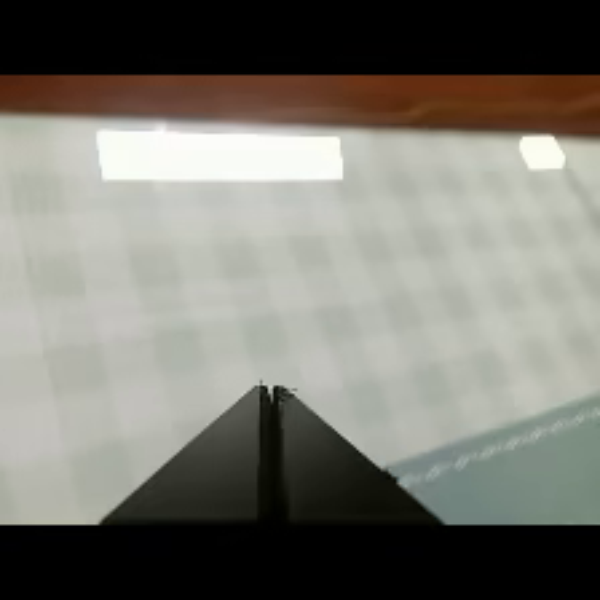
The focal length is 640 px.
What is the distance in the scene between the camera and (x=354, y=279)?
61.4 centimetres

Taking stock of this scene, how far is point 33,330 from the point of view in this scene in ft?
1.498

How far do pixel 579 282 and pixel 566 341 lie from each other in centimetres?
9.8

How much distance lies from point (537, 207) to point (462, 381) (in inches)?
11.82

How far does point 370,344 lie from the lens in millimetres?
589

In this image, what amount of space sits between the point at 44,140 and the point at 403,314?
35.7 centimetres

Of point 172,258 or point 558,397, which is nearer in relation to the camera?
point 172,258

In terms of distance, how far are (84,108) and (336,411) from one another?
33.7 cm

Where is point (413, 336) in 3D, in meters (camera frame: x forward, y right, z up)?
(0.617, 0.128, -0.025)

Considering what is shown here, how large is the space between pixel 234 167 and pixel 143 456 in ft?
0.951

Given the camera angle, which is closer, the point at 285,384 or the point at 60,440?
the point at 60,440

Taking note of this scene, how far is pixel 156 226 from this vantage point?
1.774ft

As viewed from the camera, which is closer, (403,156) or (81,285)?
(81,285)

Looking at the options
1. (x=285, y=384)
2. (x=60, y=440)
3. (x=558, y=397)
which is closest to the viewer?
(x=60, y=440)

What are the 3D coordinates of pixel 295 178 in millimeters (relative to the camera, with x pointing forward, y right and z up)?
(640, 16, 132)

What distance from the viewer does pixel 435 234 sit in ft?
2.273

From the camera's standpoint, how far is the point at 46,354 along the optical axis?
0.454 m

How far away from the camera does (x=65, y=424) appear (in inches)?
17.30

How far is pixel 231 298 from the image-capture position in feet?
1.783

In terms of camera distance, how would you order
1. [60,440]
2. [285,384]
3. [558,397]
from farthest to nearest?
[558,397] > [285,384] > [60,440]

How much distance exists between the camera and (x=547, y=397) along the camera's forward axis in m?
0.664

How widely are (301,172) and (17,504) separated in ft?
1.316

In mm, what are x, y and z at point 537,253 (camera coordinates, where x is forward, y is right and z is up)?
(758, 303, 68)
